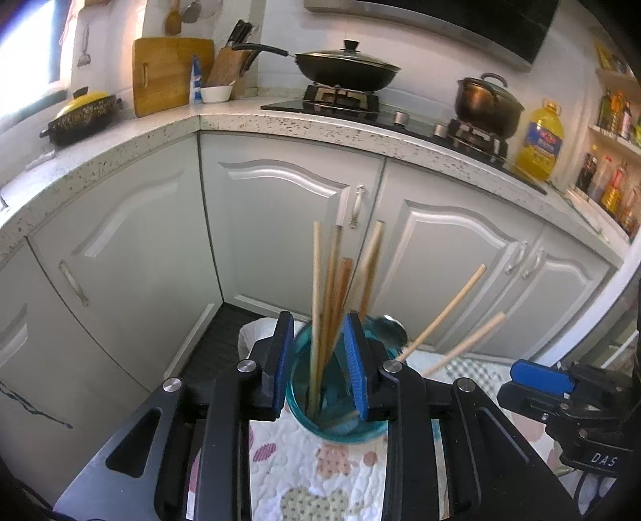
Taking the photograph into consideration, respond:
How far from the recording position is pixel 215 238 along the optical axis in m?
0.73

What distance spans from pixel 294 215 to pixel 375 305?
1.200 feet

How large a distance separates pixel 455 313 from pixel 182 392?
0.78 metres

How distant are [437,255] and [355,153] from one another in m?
0.32

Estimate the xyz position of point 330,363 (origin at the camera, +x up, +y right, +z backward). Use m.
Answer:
(-0.107, 0.014, -0.246)

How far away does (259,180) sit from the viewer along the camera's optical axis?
56.1 centimetres

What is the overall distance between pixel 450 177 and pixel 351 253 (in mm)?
310

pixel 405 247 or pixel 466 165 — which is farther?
pixel 405 247

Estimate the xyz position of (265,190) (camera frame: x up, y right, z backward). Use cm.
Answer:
(17.5, -12.6, -57.5)

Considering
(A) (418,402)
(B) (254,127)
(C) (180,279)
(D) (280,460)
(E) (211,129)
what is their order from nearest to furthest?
(A) (418,402)
(D) (280,460)
(B) (254,127)
(E) (211,129)
(C) (180,279)

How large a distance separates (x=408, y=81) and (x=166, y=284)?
1.10 meters

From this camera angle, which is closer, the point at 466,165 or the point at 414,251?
the point at 466,165

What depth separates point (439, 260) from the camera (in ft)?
1.87

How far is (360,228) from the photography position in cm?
57.6

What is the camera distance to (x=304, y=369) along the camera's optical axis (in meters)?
0.23

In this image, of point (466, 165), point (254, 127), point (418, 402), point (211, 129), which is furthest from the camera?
point (211, 129)

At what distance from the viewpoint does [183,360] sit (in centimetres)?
70.1

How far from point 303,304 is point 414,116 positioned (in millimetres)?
846

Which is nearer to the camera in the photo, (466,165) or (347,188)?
(466,165)

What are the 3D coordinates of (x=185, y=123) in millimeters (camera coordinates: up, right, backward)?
(303, -289, -422)

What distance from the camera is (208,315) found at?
2.736 ft

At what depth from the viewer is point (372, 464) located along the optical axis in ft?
0.75

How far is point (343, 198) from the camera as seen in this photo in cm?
54.0
